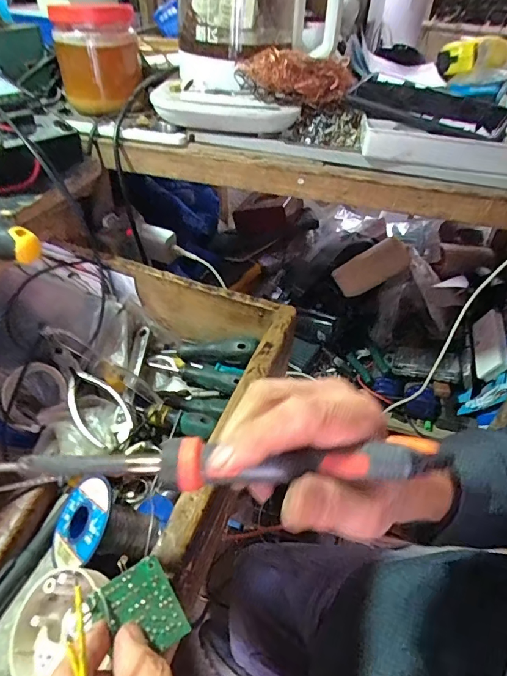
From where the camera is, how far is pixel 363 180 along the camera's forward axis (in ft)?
1.444

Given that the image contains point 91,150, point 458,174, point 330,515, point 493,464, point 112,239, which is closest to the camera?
point 330,515

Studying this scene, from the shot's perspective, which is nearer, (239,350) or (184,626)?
(184,626)

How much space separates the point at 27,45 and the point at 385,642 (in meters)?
0.774

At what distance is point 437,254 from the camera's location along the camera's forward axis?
798mm

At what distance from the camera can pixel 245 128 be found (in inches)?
18.24

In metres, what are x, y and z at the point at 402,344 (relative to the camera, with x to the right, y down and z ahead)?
(0.258, 0.011, 0.754)

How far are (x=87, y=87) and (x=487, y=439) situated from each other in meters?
0.554

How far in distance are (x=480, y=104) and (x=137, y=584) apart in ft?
1.999

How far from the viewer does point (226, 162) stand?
46.3cm

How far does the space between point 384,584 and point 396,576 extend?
1.7 cm

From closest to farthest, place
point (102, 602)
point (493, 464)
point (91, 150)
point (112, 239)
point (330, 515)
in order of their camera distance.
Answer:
point (330, 515) → point (102, 602) → point (493, 464) → point (91, 150) → point (112, 239)

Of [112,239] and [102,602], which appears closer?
[102,602]

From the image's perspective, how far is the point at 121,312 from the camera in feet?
1.566

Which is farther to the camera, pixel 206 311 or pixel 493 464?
pixel 206 311

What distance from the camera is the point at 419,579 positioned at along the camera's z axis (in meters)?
0.408

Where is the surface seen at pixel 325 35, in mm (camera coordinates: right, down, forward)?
(80, -336, 484)

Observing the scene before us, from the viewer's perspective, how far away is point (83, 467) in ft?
0.719

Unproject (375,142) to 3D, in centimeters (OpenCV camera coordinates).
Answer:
(11.7, -18.8, 41.9)

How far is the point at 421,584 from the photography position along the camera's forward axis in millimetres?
403

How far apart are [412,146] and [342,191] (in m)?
0.075

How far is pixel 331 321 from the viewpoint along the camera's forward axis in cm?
70.2

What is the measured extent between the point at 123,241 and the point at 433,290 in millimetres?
484
